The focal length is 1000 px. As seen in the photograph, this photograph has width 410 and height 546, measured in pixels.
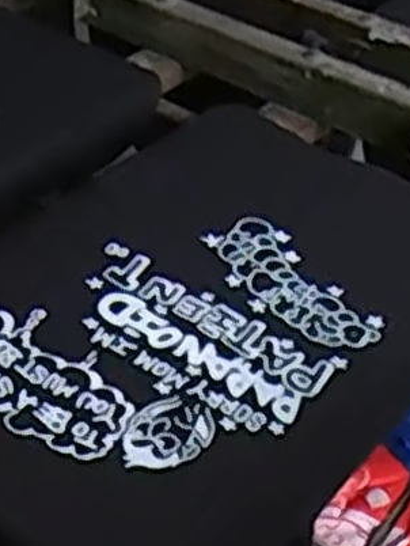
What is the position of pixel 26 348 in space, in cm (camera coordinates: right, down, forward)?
(-14.9, 6.3, 83.2)

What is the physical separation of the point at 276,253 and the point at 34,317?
246mm

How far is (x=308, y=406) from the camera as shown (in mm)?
816

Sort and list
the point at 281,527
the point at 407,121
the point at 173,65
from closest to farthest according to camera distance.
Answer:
1. the point at 281,527
2. the point at 407,121
3. the point at 173,65

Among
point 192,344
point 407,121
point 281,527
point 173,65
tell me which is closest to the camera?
point 281,527

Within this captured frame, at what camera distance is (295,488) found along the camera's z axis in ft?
2.49

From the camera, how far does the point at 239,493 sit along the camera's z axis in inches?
29.65

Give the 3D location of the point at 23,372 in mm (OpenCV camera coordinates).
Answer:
(-148, 81, 810)

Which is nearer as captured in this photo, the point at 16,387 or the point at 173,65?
the point at 16,387

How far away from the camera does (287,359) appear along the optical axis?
0.86 m

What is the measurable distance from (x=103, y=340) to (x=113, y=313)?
34 millimetres

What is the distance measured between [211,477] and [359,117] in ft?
1.80

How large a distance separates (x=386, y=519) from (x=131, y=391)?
0.76 meters

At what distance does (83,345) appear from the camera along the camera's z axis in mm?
846

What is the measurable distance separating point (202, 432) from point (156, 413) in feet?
0.13

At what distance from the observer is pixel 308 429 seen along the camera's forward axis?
2.611 feet

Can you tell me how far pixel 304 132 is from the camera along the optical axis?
118.9cm

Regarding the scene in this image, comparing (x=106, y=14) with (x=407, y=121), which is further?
(x=106, y=14)

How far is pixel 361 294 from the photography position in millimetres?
933

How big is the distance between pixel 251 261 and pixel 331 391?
177 millimetres

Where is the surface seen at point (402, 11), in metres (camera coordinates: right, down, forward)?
(0.257, -0.338, 1.416)

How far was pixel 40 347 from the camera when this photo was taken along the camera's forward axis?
0.83m
